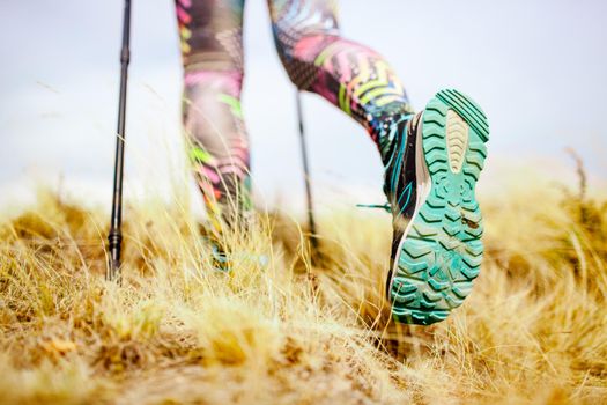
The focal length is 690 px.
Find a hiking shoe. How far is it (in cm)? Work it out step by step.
Position in the image: (435, 208)
Edge pixels: (423, 324), (449, 90)
Span in the image = sqrt((449 - 423)^2 + (324 - 90)^2) = 235 px
Real span: about 28.3 cm
Depth = focal length * real span / span in the image = 690 * 28.3 / 235 = 83.1 cm
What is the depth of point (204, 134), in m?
0.956
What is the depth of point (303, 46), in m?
0.996
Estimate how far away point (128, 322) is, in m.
0.706
